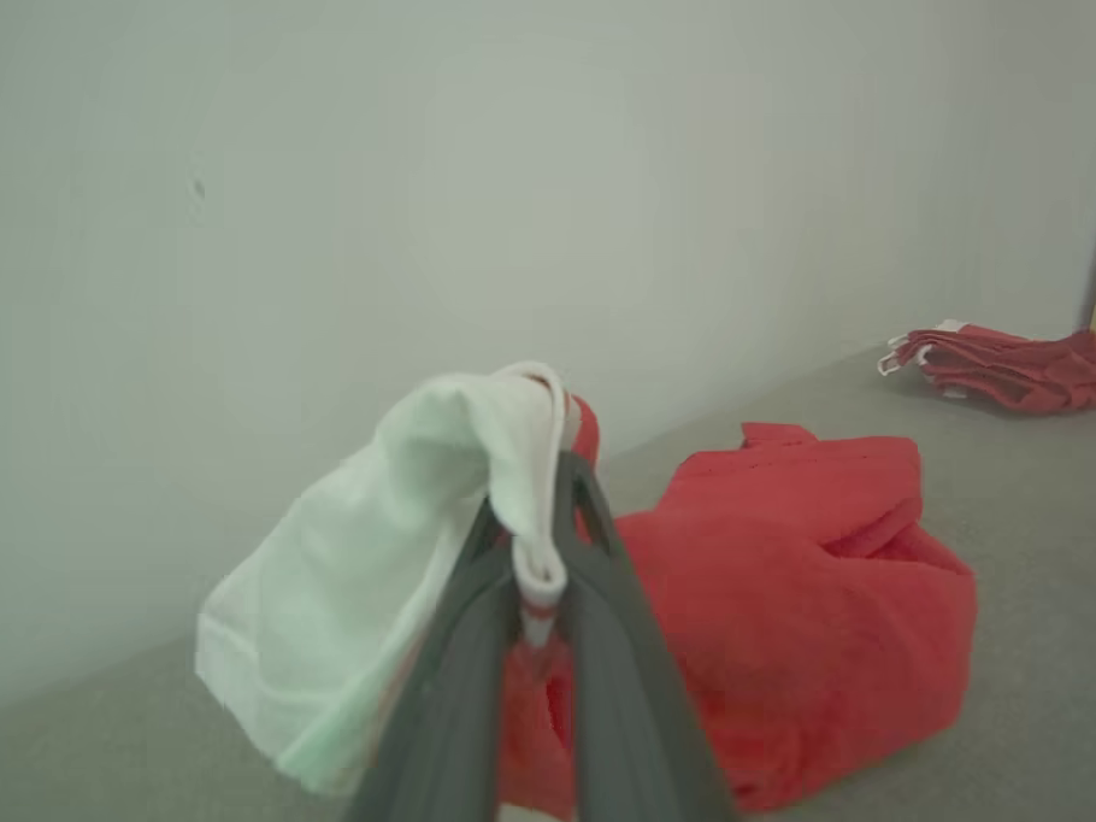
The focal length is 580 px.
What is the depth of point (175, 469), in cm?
45.8
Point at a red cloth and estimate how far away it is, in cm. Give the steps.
Location: (1043, 377)
Edges: (1029, 412), (1032, 340)
Apparent span = √((1032 − 1029)² + (412 − 340)²) = 72 px
Real span ≈ 5.2 cm
Distance from the camera = focal length × real span ÷ apparent span = 580 × 5.2 ÷ 72 = 41.9 cm
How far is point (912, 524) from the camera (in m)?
0.283
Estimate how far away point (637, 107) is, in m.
0.543
